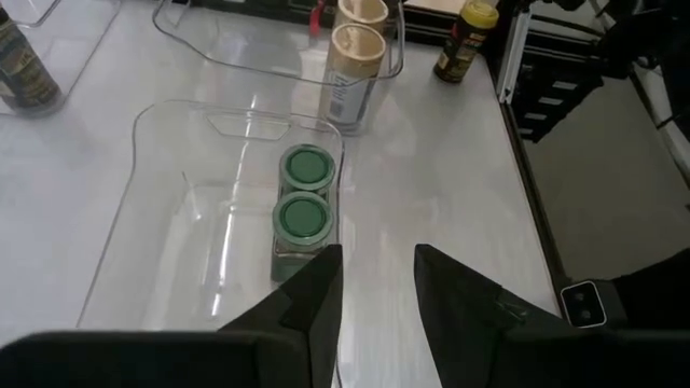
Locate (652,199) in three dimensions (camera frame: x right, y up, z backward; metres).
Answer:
(1.554, -0.012, -1.760)

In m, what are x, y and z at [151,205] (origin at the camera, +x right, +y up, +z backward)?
(-0.200, -0.008, -0.352)

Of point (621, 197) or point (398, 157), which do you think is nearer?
point (398, 157)

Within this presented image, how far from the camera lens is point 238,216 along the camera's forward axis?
0.36 meters

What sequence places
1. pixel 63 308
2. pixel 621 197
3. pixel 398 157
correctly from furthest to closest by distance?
pixel 621 197
pixel 398 157
pixel 63 308

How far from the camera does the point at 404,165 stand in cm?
44.3

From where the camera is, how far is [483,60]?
0.59 metres

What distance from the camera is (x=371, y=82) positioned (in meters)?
0.38

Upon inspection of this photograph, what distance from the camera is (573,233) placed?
1.54m

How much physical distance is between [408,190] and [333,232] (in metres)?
0.11

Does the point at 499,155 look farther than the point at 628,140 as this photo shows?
No

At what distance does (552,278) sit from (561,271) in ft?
0.05

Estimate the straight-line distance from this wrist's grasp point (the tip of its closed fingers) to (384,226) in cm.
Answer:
28.5

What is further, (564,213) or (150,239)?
(564,213)

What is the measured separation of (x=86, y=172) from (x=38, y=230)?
69 millimetres

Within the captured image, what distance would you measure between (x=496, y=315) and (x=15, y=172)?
0.45 metres

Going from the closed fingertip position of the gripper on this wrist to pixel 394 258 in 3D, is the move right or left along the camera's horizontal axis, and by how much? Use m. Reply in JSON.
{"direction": "right", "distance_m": 0.039}

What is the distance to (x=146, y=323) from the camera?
0.30 meters

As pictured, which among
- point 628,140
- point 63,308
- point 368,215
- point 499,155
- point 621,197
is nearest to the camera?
point 63,308

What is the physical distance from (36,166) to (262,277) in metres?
0.26

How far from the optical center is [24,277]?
11.79 inches

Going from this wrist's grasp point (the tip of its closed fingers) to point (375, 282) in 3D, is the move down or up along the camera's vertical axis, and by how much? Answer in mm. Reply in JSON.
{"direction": "down", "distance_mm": 68}

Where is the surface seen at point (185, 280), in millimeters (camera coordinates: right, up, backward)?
(-151, -78, -324)

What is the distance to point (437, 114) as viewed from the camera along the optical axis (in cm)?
50.3

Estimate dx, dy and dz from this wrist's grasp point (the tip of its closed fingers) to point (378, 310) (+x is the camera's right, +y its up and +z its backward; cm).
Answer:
(2.0, -9.3, -23.5)

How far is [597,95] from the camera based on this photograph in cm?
212.5

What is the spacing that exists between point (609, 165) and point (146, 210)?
216.6 centimetres
